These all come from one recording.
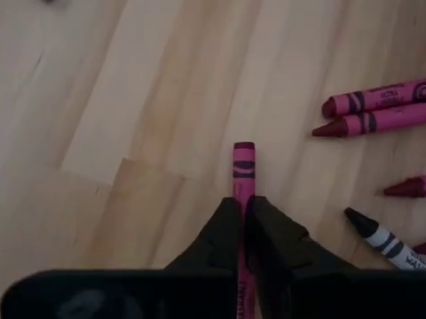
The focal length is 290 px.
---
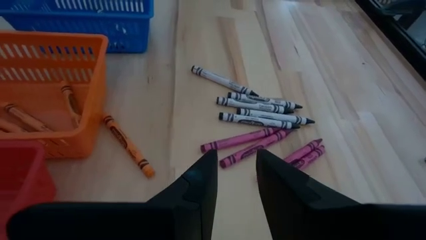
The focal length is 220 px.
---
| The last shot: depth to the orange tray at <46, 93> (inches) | 8.8 |
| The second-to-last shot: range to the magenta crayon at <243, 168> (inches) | 3.9 |
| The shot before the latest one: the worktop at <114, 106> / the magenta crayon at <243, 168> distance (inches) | 2.2 |
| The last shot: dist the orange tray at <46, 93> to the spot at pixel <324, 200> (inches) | 10.5 |
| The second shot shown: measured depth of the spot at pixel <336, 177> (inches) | 8.6 |
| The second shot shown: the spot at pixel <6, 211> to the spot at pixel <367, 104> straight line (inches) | 15.3 |
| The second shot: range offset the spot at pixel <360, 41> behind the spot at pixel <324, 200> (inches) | 12.8 |
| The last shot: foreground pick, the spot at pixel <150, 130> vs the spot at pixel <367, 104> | spot at pixel <150, 130> |
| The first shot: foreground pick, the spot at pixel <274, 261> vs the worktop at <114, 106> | spot at pixel <274, 261> |
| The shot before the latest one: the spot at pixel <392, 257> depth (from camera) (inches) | 4.0 |
